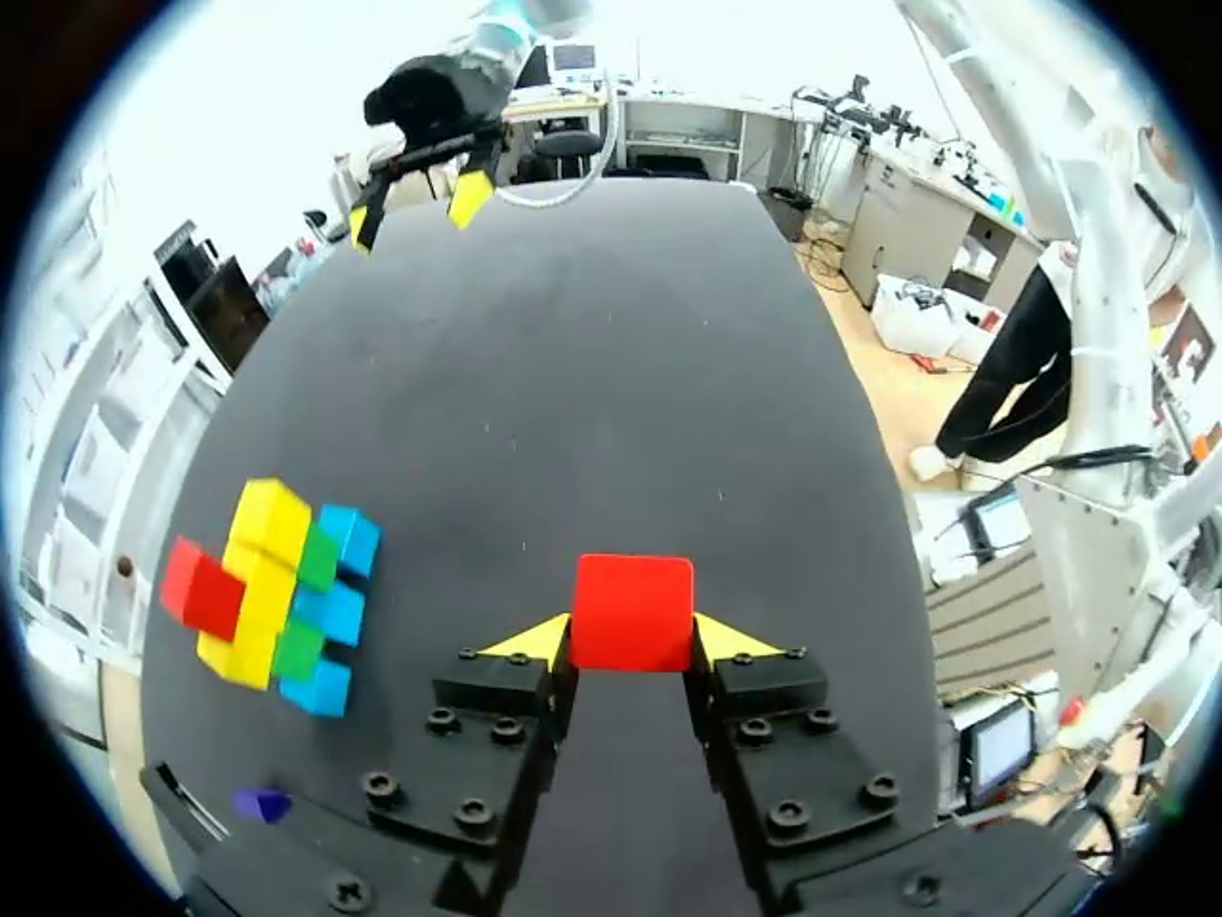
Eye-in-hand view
width of the red cube seen at [634, 602]? Measure in inches. Just the number.
1.2

Distance between the red cube seen at [634, 602] and the green cube seen at [319, 558] please
Measure in inches. Just the number.
6.7

How far off is the green cube seen at [319, 558] from whoever took this picture? Measure in inches. Just the number.
6.1

